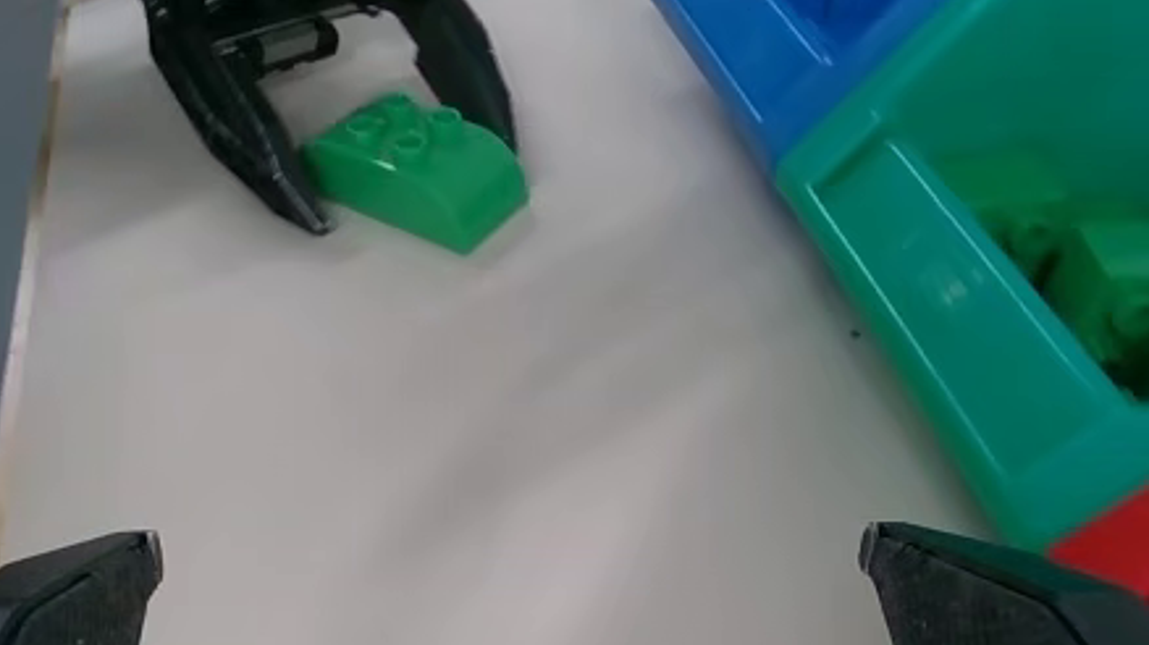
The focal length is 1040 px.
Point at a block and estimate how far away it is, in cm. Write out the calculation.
Location: (405, 163)
Endpoints: (328, 129), (520, 207)
Size in pixels = √((520 − 328)² + (207 − 129)²) = 207 px
True size ≈ 5.7 cm
Distance from the camera = focal length × true size ÷ size in pixels = 1040 × 5.7 ÷ 207 = 28.6 cm
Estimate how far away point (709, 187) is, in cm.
29.6
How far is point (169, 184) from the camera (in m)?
0.30
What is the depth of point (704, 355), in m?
0.25
